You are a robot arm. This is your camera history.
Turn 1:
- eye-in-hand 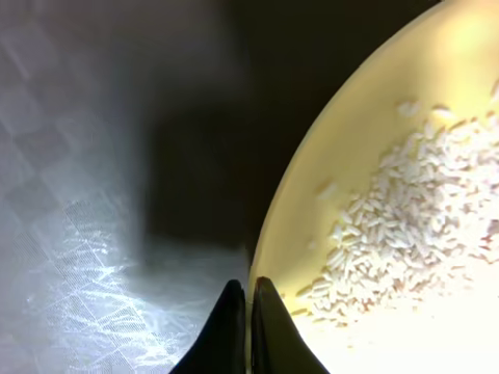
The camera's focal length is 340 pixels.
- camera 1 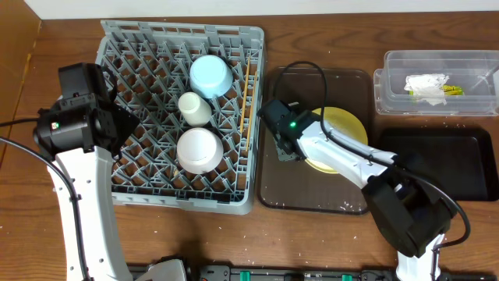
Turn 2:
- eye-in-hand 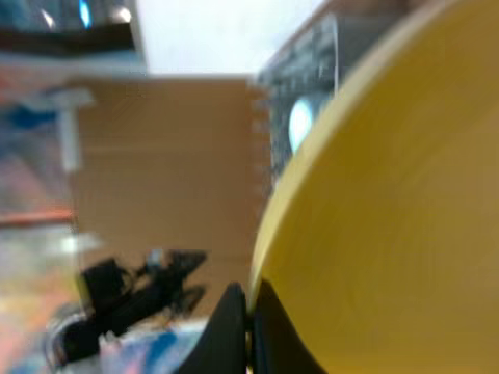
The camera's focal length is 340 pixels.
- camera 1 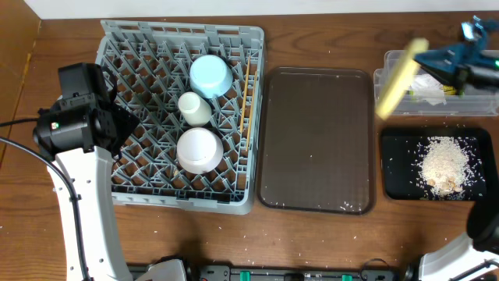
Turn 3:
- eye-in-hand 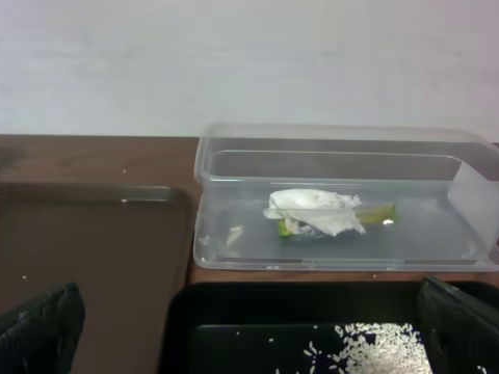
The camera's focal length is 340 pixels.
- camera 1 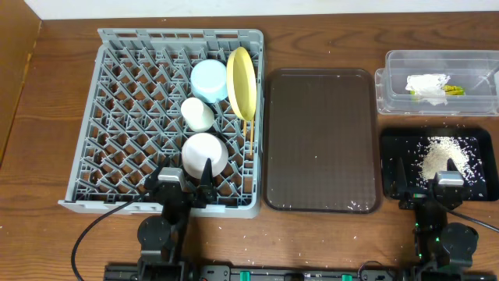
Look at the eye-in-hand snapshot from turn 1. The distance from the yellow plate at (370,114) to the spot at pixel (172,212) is sixty-six millimetres.
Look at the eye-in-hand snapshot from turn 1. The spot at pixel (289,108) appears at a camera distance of one hundred seven millimetres.
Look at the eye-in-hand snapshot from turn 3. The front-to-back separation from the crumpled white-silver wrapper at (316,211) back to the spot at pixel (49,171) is one hundred thirty-one millimetres.
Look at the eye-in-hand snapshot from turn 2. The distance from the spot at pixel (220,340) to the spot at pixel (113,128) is one thousand one hundred millimetres.
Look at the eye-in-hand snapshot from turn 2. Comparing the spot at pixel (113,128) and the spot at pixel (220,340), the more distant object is the spot at pixel (113,128).
